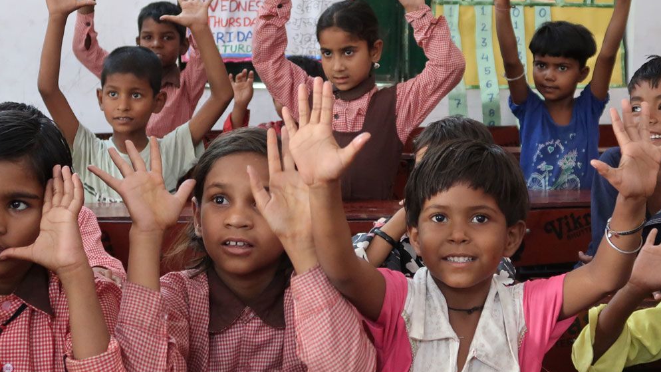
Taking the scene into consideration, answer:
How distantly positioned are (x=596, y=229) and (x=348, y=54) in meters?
1.21

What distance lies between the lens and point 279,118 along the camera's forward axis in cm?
523

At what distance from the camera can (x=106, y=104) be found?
312 centimetres

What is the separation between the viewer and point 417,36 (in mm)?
3404

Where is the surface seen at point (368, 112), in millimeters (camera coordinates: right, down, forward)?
(133, -260, 3306)

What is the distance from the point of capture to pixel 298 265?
4.45 feet

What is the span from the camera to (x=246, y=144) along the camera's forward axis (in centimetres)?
166

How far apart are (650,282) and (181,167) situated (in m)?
2.01

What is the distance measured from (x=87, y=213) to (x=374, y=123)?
1320 mm

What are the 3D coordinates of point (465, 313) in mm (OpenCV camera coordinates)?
(222, 210, 1541)

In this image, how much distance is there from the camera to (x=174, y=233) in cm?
257

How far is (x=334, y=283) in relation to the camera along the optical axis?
1365 mm

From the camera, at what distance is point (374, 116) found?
10.9 feet

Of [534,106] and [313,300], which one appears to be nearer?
[313,300]

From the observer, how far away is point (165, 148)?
3271 mm

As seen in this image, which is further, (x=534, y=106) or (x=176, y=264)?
(x=534, y=106)

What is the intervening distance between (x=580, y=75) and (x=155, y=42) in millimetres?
1814

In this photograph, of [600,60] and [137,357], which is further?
[600,60]

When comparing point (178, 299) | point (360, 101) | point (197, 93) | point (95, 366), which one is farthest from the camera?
point (197, 93)

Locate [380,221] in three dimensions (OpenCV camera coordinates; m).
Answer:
(0.12, 0.09, 2.28)

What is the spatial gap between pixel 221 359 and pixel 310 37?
4.13 m

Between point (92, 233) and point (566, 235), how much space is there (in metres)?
1.53

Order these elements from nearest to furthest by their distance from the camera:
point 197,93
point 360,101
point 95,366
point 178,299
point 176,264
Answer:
point 95,366
point 178,299
point 176,264
point 360,101
point 197,93
